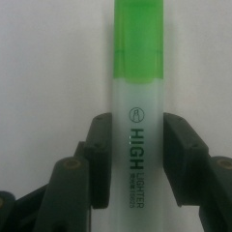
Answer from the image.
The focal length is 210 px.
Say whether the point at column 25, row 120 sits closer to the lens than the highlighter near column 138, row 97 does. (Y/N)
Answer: N
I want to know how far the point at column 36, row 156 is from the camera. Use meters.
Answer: 0.122 m or so.
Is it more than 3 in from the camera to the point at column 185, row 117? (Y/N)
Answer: Y
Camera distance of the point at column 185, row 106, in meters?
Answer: The point at column 185, row 106 sits about 0.122 m away.
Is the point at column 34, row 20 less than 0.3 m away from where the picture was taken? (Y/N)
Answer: Y
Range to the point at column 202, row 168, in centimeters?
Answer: Close to 7.0 cm.
